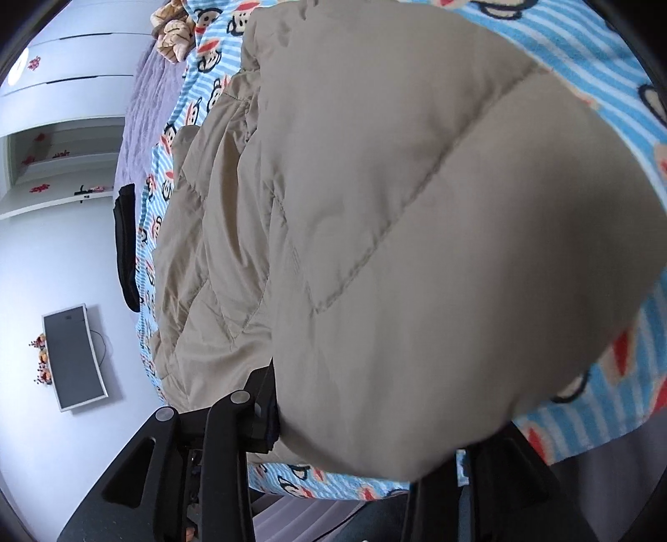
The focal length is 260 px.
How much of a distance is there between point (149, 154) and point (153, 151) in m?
0.14

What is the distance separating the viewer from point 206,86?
0.28 m

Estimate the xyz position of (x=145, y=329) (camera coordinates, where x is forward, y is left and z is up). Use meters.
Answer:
(0.776, 0.678, -0.166)

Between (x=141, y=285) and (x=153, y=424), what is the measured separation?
78.0 centimetres

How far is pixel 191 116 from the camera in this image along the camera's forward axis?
327 millimetres

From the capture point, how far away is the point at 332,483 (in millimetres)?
196

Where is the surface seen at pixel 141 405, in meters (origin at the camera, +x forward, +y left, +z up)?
(1.299, 1.294, -0.843)

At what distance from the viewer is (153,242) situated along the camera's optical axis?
501mm

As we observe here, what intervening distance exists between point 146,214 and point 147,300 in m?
0.28

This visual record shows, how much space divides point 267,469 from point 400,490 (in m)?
0.21

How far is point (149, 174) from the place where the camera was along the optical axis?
51.9 centimetres

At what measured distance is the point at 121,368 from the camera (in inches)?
52.00

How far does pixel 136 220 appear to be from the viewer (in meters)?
0.68

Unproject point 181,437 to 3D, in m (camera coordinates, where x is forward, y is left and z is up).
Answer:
(0.063, 0.047, -0.050)

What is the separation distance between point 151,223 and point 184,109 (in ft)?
0.92

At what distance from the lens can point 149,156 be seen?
0.52m

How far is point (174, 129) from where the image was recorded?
37.5cm
